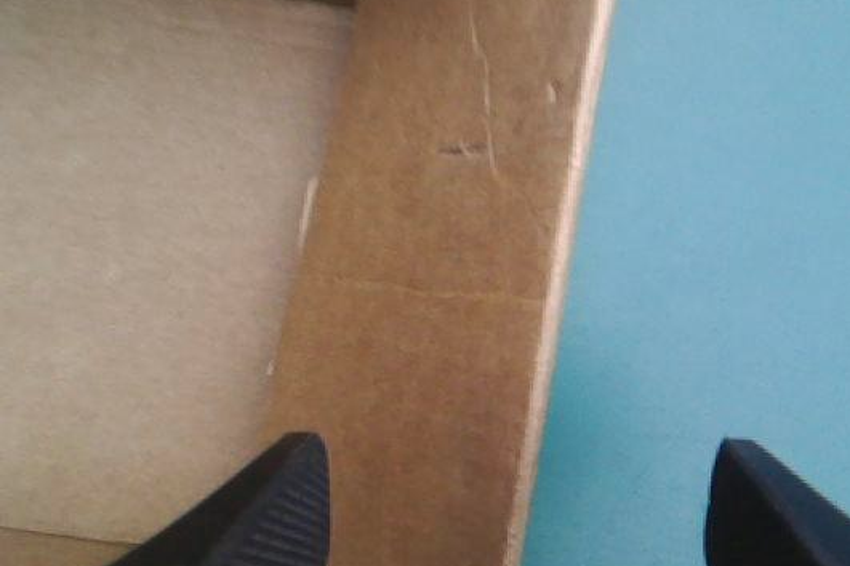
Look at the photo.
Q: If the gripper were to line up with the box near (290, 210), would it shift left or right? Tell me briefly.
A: Left, as far as I can tell.
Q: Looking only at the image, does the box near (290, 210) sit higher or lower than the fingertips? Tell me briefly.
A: In the image, the box near (290, 210) appears higher than the fingertips.
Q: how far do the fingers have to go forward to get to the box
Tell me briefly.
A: 5.5 inches from the fingertips.
